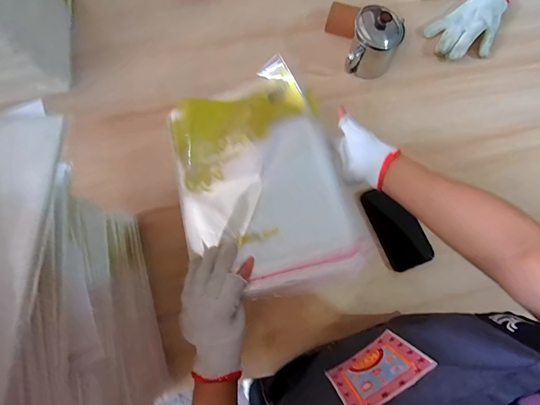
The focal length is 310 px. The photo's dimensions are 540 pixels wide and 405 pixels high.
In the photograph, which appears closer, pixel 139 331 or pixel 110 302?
pixel 110 302

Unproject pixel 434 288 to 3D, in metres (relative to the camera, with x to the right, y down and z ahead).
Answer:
(0.277, 0.144, 0.525)

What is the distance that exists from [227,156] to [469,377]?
1.279ft

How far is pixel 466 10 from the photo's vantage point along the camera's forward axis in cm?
64.7

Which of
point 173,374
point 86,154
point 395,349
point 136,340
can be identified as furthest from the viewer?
point 86,154

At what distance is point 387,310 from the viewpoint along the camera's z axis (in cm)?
52.3

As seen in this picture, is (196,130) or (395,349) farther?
(196,130)

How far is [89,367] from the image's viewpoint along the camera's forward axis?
12.07 inches

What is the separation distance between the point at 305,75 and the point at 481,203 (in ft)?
1.32

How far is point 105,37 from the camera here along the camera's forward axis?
0.65 metres

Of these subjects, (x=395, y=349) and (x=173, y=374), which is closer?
(x=395, y=349)

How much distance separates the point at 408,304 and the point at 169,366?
15.90 inches

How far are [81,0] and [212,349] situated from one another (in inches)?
30.13

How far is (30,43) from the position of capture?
1.793 feet

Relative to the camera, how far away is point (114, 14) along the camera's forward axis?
657 mm

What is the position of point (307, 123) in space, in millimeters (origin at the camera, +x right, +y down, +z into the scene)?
(58, -123, 486)

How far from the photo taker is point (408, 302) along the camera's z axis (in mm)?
524

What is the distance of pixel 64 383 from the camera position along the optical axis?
27.7 centimetres

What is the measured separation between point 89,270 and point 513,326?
0.41m

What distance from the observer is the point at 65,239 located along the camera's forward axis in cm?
31.3

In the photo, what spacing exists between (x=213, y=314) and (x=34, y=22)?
1.983 feet

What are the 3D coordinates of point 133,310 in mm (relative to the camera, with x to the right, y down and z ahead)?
(-194, 154, 444)

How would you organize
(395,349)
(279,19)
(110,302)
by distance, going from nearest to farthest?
(395,349) < (110,302) < (279,19)
